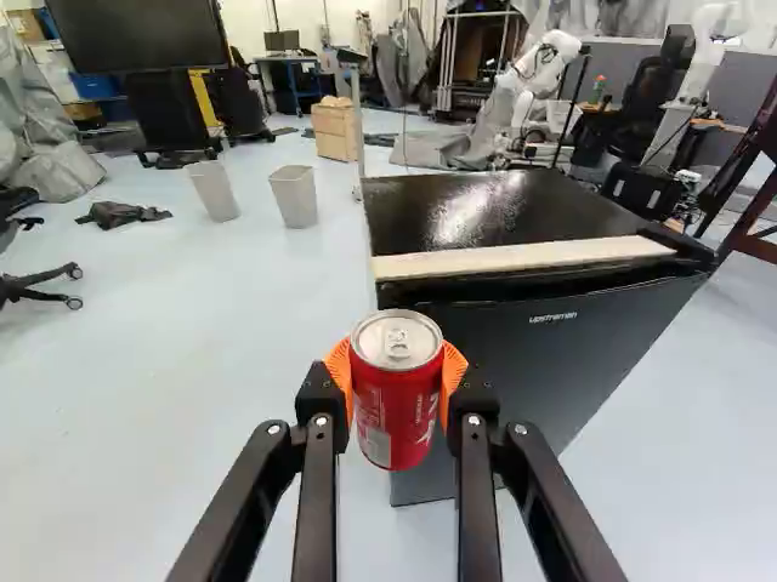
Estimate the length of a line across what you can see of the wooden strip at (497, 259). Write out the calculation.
Physical size: about 42.4 cm
Endpoints: (373, 269), (662, 246)
Size in the image = sqrt((662 - 373)^2 + (269 - 246)^2) = 290 px
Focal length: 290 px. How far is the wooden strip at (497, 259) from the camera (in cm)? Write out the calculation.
Depth = focal length * physical size / size in the image = 290 * 42.4 / 290 = 42.4 cm
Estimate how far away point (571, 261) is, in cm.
39.2
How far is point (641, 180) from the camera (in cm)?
138.5
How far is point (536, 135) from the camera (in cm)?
227.2
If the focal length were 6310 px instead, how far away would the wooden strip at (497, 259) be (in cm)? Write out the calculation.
Depth = focal length * physical size / size in the image = 6310 * 42.4 / 290 = 922.6 cm
